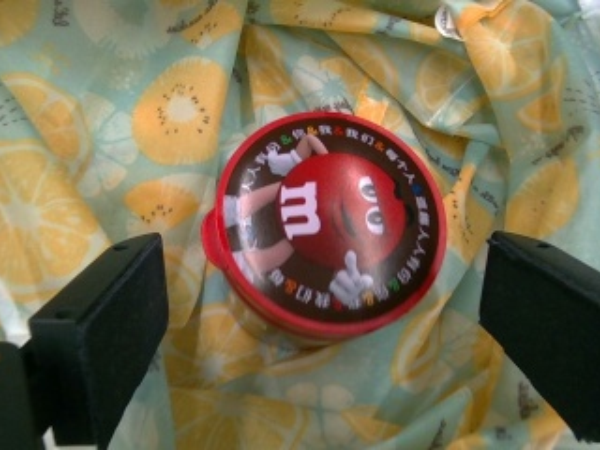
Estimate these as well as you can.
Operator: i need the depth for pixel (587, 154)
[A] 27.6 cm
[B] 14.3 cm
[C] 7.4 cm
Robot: [B] 14.3 cm
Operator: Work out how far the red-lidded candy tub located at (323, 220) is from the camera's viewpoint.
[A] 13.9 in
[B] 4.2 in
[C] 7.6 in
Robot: [B] 4.2 in
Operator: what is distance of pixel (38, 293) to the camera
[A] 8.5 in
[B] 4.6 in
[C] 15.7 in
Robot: [B] 4.6 in
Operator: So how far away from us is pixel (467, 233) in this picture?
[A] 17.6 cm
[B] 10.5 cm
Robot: [A] 17.6 cm
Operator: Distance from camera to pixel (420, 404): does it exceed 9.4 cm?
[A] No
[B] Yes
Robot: [B] Yes
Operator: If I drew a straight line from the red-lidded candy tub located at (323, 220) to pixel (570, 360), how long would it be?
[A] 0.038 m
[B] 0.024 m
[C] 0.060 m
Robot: [C] 0.060 m
